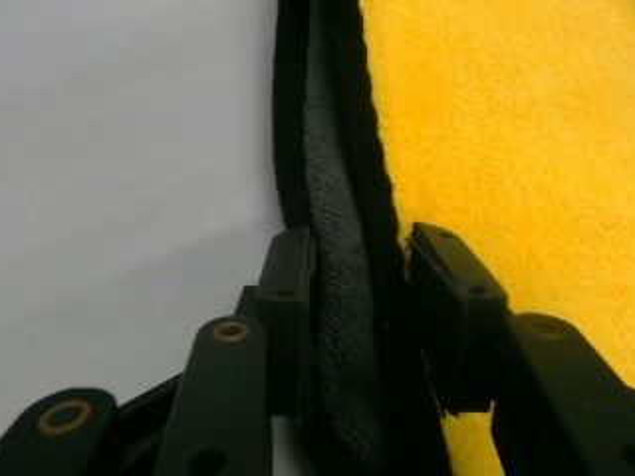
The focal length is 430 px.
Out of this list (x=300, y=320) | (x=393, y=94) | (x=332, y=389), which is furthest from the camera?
(x=393, y=94)

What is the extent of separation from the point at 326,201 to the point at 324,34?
63 mm

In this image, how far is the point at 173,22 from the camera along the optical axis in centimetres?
16.5

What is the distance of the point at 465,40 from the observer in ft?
0.498

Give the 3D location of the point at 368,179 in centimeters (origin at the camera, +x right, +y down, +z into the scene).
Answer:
(1.4, -1.6, 12.1)

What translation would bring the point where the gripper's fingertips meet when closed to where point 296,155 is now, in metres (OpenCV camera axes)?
(-0.016, -0.032, 0.013)

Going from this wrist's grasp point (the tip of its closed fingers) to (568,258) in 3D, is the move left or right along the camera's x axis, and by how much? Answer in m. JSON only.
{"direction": "right", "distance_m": 0.062}

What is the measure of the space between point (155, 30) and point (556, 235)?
0.517ft

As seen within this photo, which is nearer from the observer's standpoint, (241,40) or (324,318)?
(324,318)

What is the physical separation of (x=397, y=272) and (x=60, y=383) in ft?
0.354

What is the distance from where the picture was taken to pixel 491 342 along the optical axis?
72 mm

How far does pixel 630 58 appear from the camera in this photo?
16.1 cm

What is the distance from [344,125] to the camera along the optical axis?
0.429 ft

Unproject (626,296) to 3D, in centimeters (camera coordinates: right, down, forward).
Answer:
(8.5, 1.6, 11.8)

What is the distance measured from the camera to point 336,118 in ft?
0.438

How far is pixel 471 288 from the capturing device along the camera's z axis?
0.240ft

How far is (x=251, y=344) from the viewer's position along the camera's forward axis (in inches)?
2.56

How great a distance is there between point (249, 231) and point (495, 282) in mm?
93

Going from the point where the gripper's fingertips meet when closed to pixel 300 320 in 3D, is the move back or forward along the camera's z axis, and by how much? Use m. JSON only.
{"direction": "back", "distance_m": 0.041}

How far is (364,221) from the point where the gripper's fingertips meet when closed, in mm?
13

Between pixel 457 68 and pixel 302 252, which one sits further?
pixel 457 68

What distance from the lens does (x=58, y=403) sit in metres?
0.057

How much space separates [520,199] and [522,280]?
0.082 ft

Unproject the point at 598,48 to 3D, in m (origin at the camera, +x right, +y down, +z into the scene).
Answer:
(0.106, -0.071, 0.161)

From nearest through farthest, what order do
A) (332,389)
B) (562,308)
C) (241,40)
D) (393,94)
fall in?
(332,389)
(562,308)
(393,94)
(241,40)

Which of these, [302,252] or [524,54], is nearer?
[302,252]

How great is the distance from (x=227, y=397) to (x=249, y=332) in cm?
1.4
